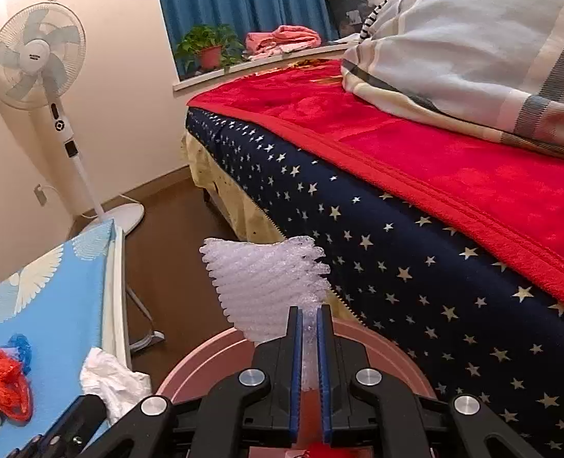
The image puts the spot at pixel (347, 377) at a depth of 8.1 cm.
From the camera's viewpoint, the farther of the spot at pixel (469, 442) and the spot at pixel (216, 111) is the spot at pixel (216, 111).
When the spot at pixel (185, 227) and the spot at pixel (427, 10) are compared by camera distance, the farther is the spot at pixel (185, 227).
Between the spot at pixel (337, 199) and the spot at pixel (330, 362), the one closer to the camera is the spot at pixel (330, 362).
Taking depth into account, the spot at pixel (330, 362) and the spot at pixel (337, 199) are 17.3 cm apart.
